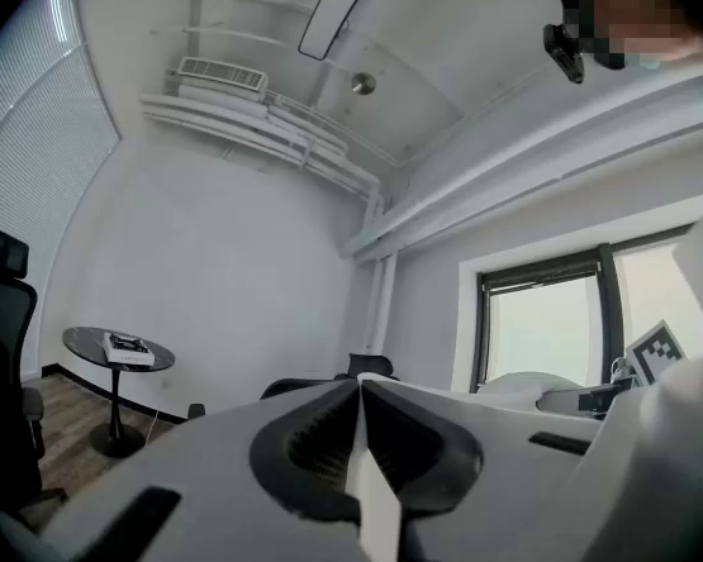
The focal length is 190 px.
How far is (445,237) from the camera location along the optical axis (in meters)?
1.498

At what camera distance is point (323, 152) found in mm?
1704

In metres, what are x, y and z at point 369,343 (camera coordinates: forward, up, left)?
(1.687, -0.574, -0.161)

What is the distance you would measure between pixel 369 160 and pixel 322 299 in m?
1.834

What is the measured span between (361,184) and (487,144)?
131.7 centimetres

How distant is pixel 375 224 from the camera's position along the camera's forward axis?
150.6 cm

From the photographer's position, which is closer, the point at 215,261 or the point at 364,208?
the point at 215,261

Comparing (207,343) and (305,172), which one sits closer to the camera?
(207,343)

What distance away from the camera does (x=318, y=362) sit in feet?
6.022

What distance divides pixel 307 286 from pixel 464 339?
1.491 m

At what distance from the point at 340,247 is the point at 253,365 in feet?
4.994

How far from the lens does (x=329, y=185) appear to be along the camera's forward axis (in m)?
2.290

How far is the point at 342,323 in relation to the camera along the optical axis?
80.24 inches

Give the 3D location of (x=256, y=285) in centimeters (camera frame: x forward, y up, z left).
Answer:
(169.5, -3.8, 89.1)

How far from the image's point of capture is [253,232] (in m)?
1.762

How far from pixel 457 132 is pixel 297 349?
2.708 m

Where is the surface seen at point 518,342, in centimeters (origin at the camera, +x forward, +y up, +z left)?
(105.0, -43.0, -118.1)

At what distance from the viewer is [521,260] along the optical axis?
42.27 inches

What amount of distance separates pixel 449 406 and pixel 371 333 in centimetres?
169.9

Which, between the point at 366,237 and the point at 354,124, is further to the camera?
the point at 354,124

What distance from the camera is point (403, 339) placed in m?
1.590

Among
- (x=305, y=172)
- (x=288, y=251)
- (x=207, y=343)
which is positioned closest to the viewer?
(x=207, y=343)

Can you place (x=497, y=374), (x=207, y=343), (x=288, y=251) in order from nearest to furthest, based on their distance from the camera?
(x=497, y=374), (x=207, y=343), (x=288, y=251)
